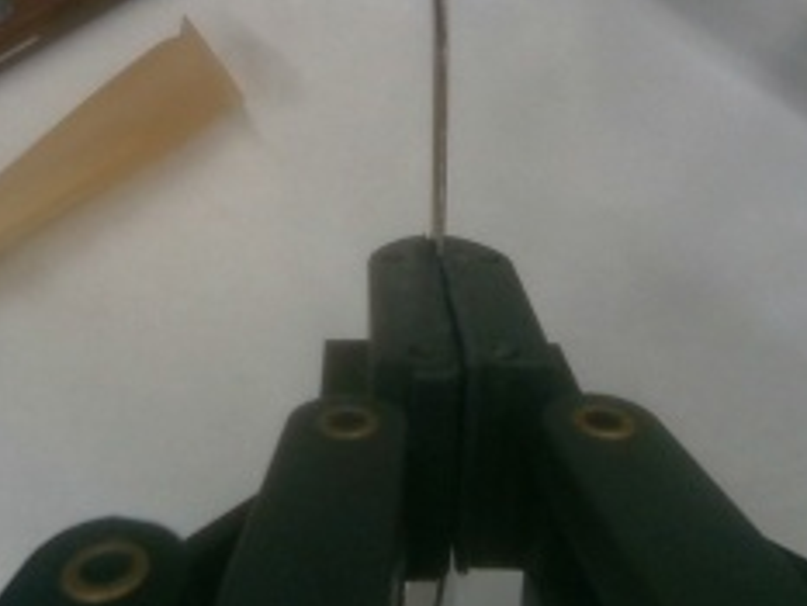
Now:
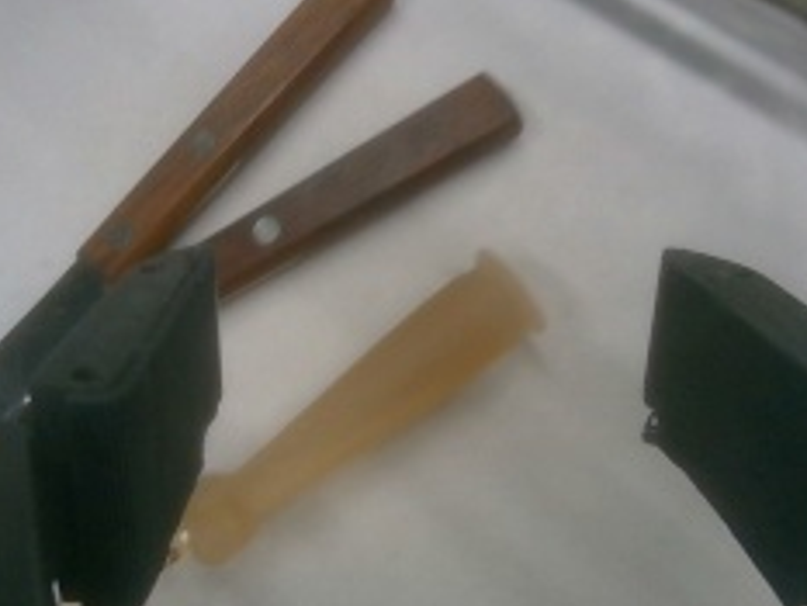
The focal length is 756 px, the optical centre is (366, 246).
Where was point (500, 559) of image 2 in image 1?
[196, 312]
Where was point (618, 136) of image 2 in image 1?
out of view
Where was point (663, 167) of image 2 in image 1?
out of view
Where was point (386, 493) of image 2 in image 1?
[100, 255]
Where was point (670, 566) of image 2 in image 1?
[350, 317]
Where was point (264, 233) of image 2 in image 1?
out of view
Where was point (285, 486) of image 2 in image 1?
out of view
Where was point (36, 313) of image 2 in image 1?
out of view
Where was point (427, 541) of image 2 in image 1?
[132, 297]
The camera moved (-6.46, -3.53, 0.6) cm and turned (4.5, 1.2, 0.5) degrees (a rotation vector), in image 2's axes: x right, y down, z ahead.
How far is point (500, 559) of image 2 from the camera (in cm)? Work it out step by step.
Same point in image 1: (196, 312)
Lens distortion: small
With the camera's turn undone = (196, 312) rotated by (-4.5, -1.2, -0.5) degrees = (178, 374)
Disparity in x = 178 - 500 = -322 px
Pixels from centre = 178 - 366 = -188 px
Depth = (focal length · move right - pixels from centre · move ahead) / disparity = (756 · (-6.46) - (-188) · 0.6) / (-322) = (-4883.76 - (-112.8)) / (-322) = -4770.96 / (-322) = 14.8 cm
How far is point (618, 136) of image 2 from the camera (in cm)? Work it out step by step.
Same point in image 1: out of view, so can't triangulate
Depth ≈ 17.2 cm
